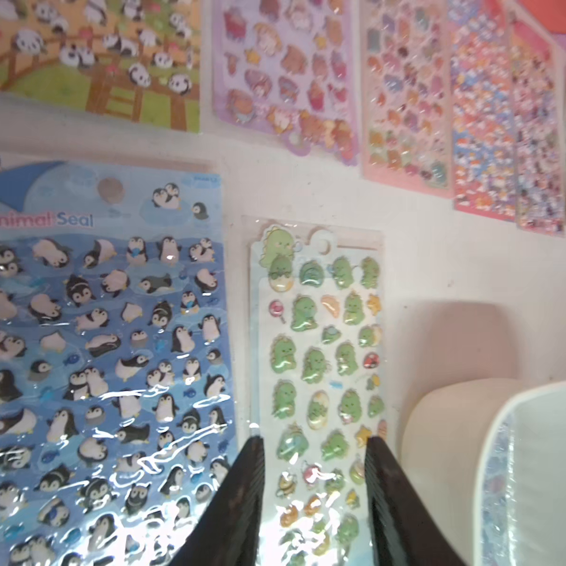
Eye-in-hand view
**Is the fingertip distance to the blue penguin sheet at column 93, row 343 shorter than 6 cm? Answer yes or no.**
No

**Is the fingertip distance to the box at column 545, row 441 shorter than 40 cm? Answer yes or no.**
Yes

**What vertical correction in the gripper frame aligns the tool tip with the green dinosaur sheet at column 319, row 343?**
3.2 cm down

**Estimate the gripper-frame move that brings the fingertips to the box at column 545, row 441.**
18.8 cm right, 13.6 cm down and 10.9 cm forward

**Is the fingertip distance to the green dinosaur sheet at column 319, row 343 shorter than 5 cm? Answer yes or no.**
No

